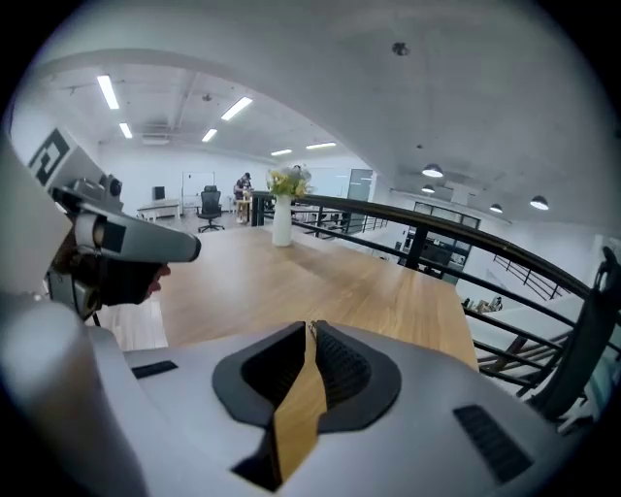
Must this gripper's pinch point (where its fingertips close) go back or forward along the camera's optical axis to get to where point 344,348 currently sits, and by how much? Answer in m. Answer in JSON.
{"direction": "back", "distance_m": 0.034}

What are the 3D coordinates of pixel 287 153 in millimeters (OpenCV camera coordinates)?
(-958, -3944, 5404)

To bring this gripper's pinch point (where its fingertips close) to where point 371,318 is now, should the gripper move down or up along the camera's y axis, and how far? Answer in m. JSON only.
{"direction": "down", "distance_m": 0.109}

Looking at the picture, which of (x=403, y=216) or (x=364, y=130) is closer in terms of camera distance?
(x=403, y=216)

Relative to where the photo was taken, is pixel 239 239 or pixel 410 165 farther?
pixel 410 165

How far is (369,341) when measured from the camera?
0.074 m

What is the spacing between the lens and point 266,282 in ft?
1.308

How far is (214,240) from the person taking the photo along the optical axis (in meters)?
0.655

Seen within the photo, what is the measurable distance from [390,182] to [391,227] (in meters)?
1.944

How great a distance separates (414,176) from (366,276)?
20.658ft

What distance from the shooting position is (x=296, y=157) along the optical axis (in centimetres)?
546.4

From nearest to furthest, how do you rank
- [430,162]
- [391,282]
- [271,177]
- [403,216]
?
[391,282]
[271,177]
[403,216]
[430,162]

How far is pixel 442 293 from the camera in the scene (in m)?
0.422

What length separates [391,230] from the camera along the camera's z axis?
606.5cm

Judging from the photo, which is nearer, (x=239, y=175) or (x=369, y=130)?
(x=369, y=130)

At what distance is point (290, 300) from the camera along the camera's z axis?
0.345 meters

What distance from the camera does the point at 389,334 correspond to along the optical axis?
0.866 feet

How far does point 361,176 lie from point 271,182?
4.976 m

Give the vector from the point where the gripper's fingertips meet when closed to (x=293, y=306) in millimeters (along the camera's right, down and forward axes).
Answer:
(-33, 80, 220)

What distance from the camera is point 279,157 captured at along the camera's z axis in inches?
217.34

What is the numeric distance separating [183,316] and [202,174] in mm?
6218

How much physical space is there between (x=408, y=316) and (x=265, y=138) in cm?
621.1

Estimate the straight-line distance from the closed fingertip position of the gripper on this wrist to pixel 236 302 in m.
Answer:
0.270

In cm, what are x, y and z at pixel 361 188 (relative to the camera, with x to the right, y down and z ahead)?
(174.3, -208.4, 470.1)

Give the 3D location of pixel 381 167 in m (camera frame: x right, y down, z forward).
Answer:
(2.188, -2.524, 3.927)

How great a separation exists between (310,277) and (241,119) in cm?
528.2

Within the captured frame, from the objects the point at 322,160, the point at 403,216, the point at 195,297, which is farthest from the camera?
the point at 322,160
